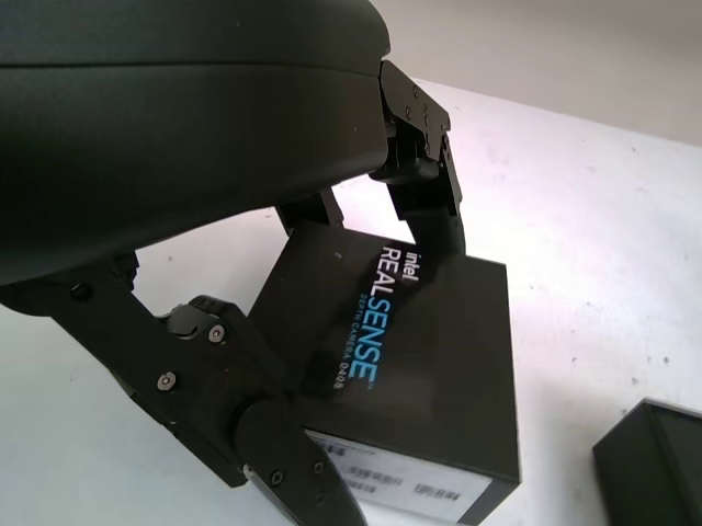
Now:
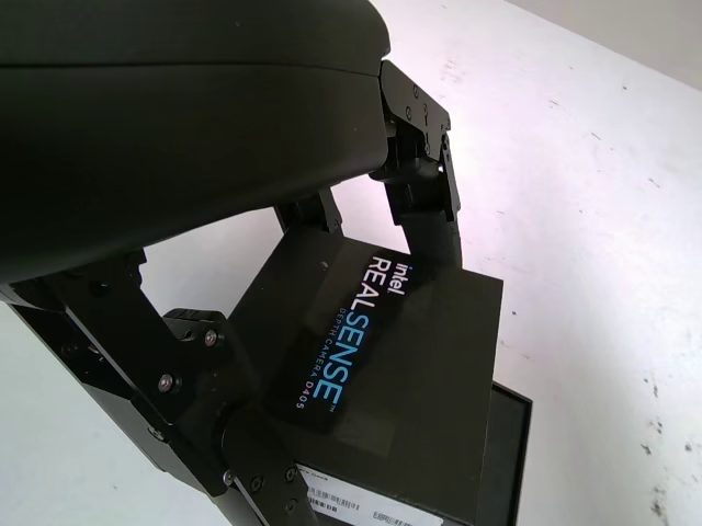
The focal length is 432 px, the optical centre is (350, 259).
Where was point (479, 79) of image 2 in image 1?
[521, 120]
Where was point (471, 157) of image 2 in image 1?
[561, 187]
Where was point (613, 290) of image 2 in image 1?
out of view
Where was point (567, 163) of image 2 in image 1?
[642, 177]
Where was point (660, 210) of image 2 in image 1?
out of view
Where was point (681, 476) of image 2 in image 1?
out of view
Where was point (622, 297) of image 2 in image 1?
out of view
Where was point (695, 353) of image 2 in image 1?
out of view
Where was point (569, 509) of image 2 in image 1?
out of view
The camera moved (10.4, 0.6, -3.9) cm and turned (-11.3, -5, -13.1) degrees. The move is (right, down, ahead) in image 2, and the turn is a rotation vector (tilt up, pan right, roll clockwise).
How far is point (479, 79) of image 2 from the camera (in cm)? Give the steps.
Same point in image 1: (521, 120)
Lens distortion: small
Without the rotation = (521, 120) rotated by (11.3, 5, 13.1) degrees = (624, 65)
Disparity in x = 624 - 479 = 145 px
Pixels from centre = 624 - 350 = 274 px
Depth = (focal length × move right - pixels from centre × move ahead) / disparity = (432 × 10.4 - 274 × (-3.9)) / 145 = (4492.8 - (-1068.6)) / 145 = 5561.4 / 145 = 38.4 cm
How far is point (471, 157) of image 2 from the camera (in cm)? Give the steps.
Same point in image 1: (561, 187)
Lens distortion: small
Without the rotation = (561, 187) rotated by (11.3, 5, 13.1) degrees = (643, 150)
Disparity in x = 643 - 471 = 172 px
Pixels from centre = 643 - 350 = 293 px
Depth = (focal length × move right - pixels from centre × move ahead) / disparity = (432 × 10.4 - 293 × (-3.9)) / 172 = (4492.8 - (-1142.7)) / 172 = 5635.5 / 172 = 32.8 cm
